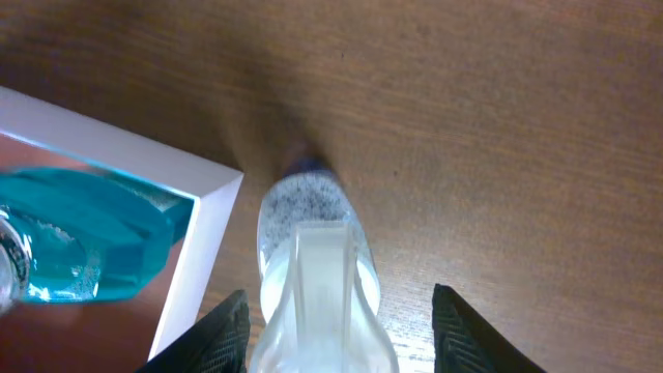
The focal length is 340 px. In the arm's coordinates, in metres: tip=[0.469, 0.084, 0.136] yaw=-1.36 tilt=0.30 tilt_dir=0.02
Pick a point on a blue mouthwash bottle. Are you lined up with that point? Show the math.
Blue mouthwash bottle: pixel (90, 226)
Where the gripper would land: (317, 208)
Gap right in the picture ≈ -0.073 m
Gap up in the picture ≈ 0.021 m (measured in the arm's xy plane; from this camera angle, the point appears below the landing spot)
Picture right, in the arm's axes = (cos(yaw), sin(yaw)) = (cos(-1.36), sin(-1.36)) = (0.209, -0.978)
Picture up, in the arm's axes = (-sin(yaw), cos(yaw)) = (0.978, 0.209)
Move = gap right × picture right + gap up × picture up = -0.073 × (0.209, -0.978) + 0.021 × (0.978, 0.209) = (0.005, 0.076) m
Goal = tip + move = (0.469, 0.084) + (0.005, 0.076) = (0.474, 0.160) m
Length of the move = √(0.005² + 0.076²) = 0.076 m
Lined up (within 0.02 m)? 0.076 ≥ 0.02, so no
